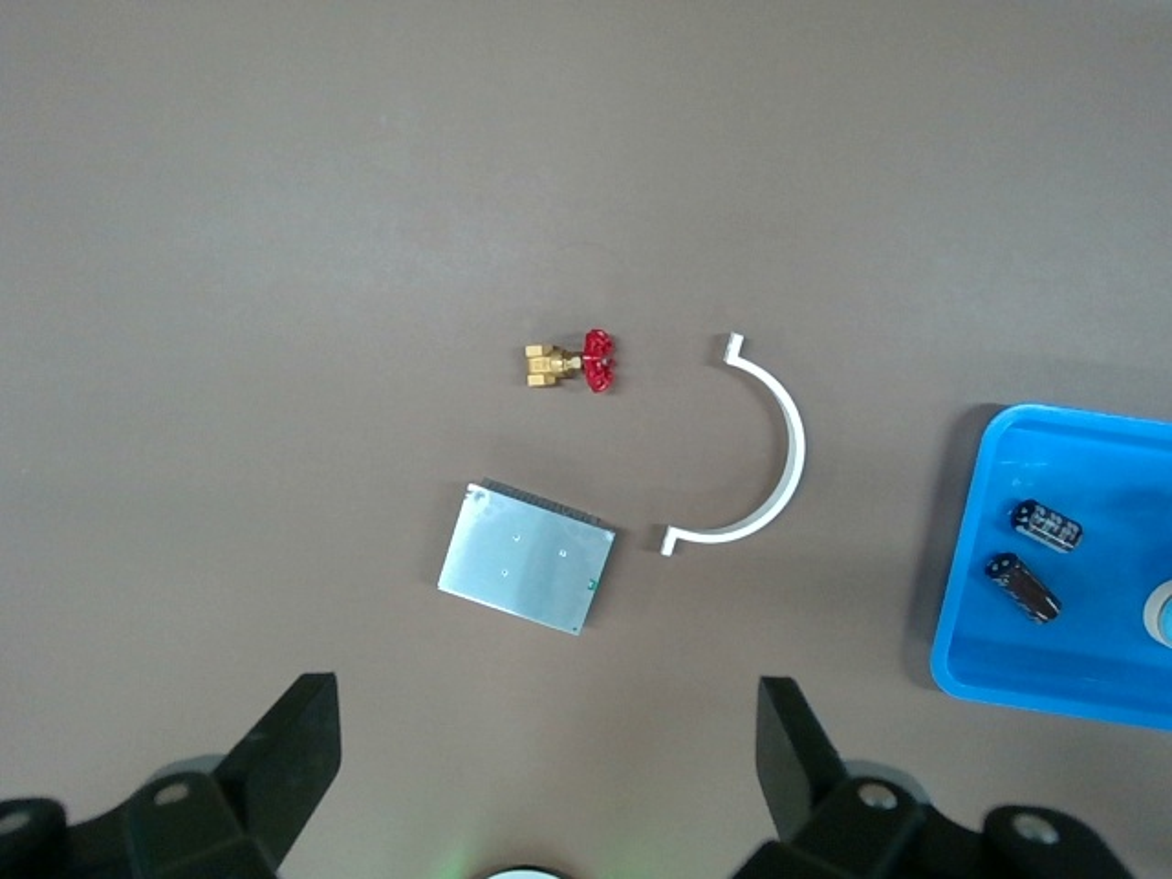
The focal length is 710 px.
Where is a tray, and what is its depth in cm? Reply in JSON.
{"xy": [1092, 466], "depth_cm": 61.1}
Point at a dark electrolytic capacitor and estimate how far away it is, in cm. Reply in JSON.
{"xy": [1008, 568], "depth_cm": 60.5}
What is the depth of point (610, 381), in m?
0.618
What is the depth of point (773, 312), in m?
0.604
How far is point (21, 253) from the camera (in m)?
0.619
